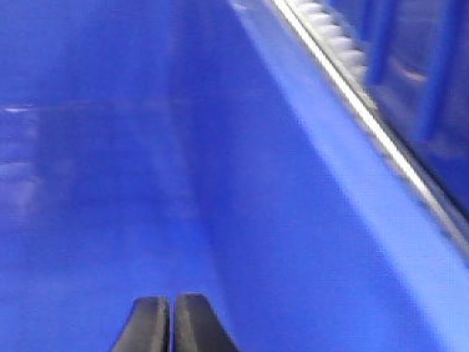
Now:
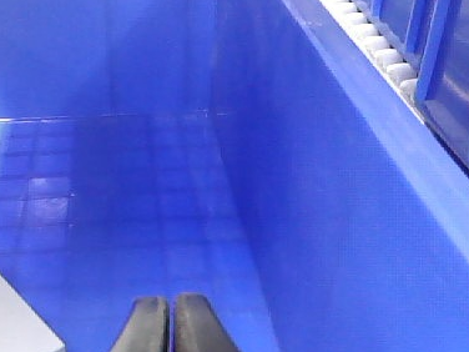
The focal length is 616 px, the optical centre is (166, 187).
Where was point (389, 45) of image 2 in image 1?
[344, 33]
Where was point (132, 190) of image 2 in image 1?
[94, 174]
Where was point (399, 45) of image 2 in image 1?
[353, 33]
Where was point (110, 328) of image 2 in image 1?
[72, 304]
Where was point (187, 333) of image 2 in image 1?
on the gripper
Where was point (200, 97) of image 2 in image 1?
[160, 85]
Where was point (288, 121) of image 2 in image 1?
[236, 104]
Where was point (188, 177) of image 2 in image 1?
[149, 161]
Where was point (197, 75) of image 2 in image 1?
[157, 63]
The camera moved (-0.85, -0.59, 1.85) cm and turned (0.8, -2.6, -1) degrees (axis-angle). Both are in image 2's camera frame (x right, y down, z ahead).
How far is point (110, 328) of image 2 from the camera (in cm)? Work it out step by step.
Same point in image 1: (72, 304)
Lens distortion: small
Without the rotation = (72, 304) rotated by (-0.8, 2.6, 1) degrees = (98, 311)
Shift in y = 311 − 328 = -17 px
Pixels from centre = 311 − 187 = 124 px
Depth = (focal length × move down − pixels from centre × move ahead) ÷ shift = (616 × (-0.59) − 124 × 1.85) ÷ (-17) = (-363.44 − 229.4) ÷ (-17) = -592.84 ÷ (-17) = 34.9 cm
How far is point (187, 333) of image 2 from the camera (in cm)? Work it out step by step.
Same point in image 1: it moves with the camera, so can't triangulate
Estimated depth ≈ 9.9 cm
